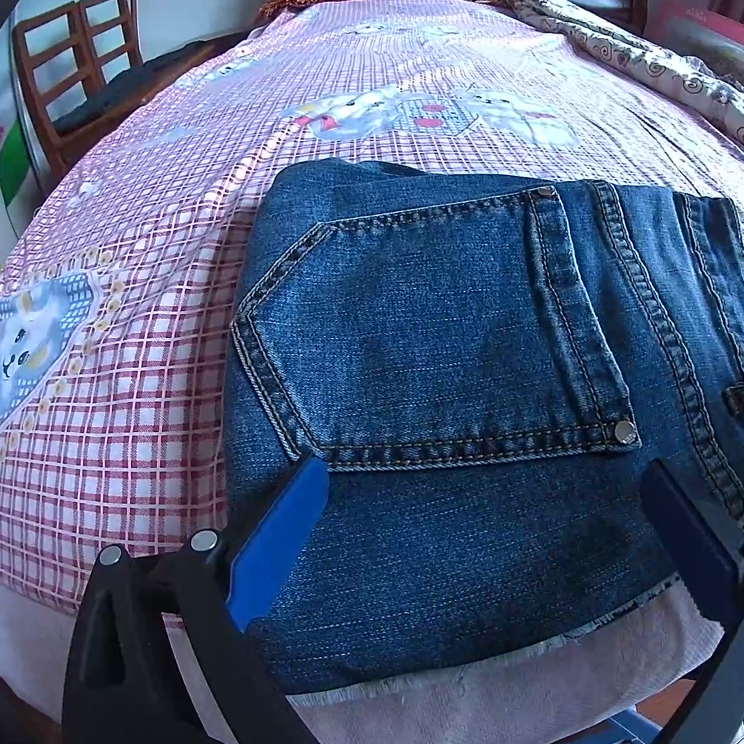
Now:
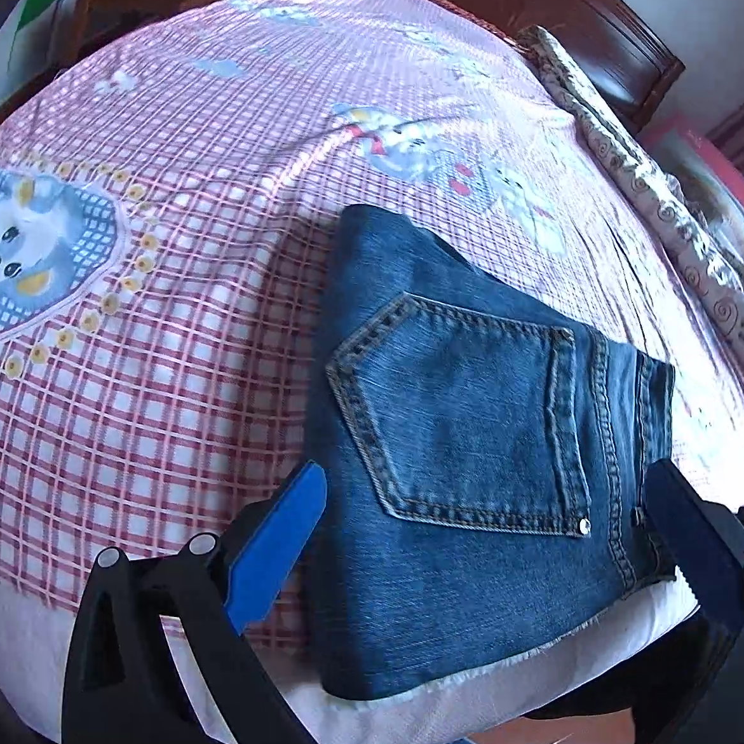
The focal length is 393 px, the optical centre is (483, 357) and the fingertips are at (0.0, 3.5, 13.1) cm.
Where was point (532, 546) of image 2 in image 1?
[529, 478]
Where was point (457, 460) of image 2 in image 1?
[395, 383]
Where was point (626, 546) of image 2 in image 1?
[726, 447]
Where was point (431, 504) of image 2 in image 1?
[358, 447]
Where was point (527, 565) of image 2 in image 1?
[527, 509]
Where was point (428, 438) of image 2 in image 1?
[353, 365]
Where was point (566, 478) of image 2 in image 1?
[577, 366]
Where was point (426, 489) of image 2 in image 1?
[353, 429]
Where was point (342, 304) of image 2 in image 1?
[250, 259]
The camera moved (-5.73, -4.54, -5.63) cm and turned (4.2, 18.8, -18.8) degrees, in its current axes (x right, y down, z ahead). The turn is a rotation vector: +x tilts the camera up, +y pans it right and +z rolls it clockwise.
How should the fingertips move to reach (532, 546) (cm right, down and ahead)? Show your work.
Match in image 1: (529, 478)
Lens distortion: large, but it has little effect on this depth
Corrected for the turn = (529, 478) rotated by (-4.2, -18.8, 18.8) degrees = (351, 502)
Parallax in x = 351 − 532 = -181 px
Pixels from centre = 351 − 483 = -132 px
Depth = (focal length × move right − pixels from centre × move ahead) / parallax = (393 × (-5.73) − (-132) × (-5.63)) / (-181) = (-2251.89 − 743.16) / (-181) = -2995.05 / (-181) = 16.5 cm
Right of the camera ≈ 2.2 cm
Down from the camera ≈ 8.7 cm
Offset = (right, down, depth) − fingertips = (2.2, 8.7, 16.5) − (0.0, 3.5, 13.1) = (2.2, 5.2, 3.4) cm
Between the fingers? no
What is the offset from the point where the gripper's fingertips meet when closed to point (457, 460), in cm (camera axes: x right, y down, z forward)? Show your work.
Match in image 1: (395, 383)
Lens distortion: small
Corrected for the turn = (395, 383) rotated by (-4.2, -18.8, 18.8) degrees = (235, 360)
Parallax in x = 235 − 457 = -222 px
Pixels from centre = 235 − 483 = -248 px
Depth = (focal length × move right − pixels from centre × move ahead) / parallax = (393 × (-5.73) − (-248) × (-5.63)) / (-222) = (-2251.89 − 1396.24) / (-222) = -3648.13 / (-222) = 16.4 cm
Right of the camera ≈ -1.1 cm
Down from the camera ≈ 4.5 cm
Offset = (right, down, depth) − fingertips = (-1.1, 4.5, 16.4) − (0.0, 3.5, 13.1) = (-1.1, 1.0, 3.3) cm
Between the fingers? no
